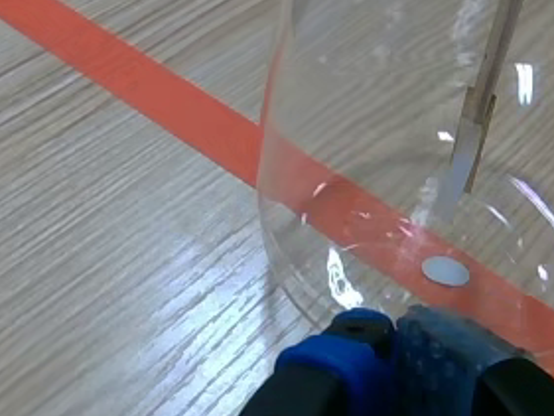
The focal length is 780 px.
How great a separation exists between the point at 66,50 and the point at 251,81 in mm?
61

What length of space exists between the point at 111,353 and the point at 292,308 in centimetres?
4.5

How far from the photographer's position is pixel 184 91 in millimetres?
248

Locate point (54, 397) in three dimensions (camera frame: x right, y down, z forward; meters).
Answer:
(-0.051, 0.044, 0.178)

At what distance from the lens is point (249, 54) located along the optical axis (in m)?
0.261

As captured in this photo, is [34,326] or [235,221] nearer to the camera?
[34,326]

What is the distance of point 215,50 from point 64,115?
0.177 ft

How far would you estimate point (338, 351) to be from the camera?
10.9cm

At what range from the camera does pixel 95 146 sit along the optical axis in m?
0.232

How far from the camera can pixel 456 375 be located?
0.334 feet

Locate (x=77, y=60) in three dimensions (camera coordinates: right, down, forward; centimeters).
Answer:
(-6.3, -4.6, 25.8)

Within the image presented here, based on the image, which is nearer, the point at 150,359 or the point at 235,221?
the point at 150,359

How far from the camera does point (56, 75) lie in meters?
0.252

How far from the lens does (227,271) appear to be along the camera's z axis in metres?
0.202

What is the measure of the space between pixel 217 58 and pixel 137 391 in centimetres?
12.2

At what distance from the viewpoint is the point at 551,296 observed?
0.195m

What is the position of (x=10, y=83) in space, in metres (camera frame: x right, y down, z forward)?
(-0.081, -0.037, 0.250)

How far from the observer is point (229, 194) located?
0.220 m

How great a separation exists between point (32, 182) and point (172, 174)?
0.038 m

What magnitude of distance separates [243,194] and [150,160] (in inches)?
1.16

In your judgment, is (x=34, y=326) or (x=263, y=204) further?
(x=263, y=204)
